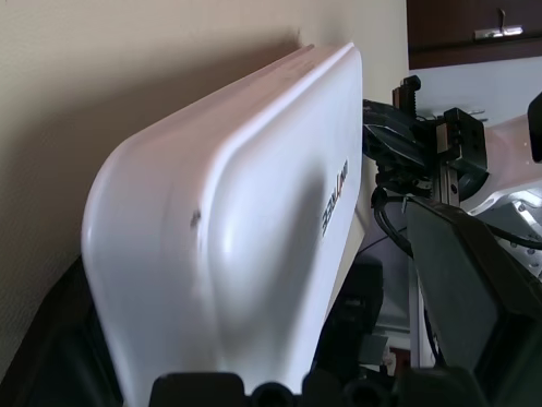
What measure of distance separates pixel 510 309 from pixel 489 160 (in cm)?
24.8

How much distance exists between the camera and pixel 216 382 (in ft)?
0.212

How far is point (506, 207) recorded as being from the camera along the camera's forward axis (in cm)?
33.2

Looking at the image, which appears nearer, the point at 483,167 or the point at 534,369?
the point at 534,369

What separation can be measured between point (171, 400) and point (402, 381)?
3.3 centimetres

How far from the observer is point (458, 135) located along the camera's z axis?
0.284 metres

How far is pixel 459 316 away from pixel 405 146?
0.211m

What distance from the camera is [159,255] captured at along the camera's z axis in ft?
0.238

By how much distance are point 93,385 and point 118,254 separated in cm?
2.8

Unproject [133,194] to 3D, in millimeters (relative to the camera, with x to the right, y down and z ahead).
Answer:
(-24, -2, 75)

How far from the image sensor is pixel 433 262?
104 mm

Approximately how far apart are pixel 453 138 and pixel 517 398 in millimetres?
235

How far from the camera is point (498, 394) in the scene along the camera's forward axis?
0.078 meters

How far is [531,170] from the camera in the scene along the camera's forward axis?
0.273 m

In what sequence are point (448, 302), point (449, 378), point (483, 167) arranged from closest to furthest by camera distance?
point (449, 378) → point (448, 302) → point (483, 167)

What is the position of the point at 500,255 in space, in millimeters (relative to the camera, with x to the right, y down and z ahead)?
(45, 10, 87)

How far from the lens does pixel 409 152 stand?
28.7 centimetres

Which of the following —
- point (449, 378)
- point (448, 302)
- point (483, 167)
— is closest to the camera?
point (449, 378)

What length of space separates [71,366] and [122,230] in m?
0.027

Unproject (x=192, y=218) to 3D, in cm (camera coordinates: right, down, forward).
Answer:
(-1.3, 0.3, 7.2)

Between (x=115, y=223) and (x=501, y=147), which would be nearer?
(x=115, y=223)

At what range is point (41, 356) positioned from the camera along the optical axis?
7.1 cm
